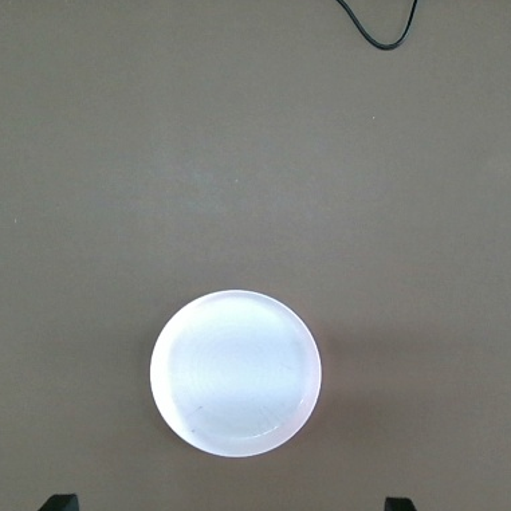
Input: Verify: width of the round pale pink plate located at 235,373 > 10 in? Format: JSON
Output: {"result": false}
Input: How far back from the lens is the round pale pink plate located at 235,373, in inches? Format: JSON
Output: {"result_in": 22.6}
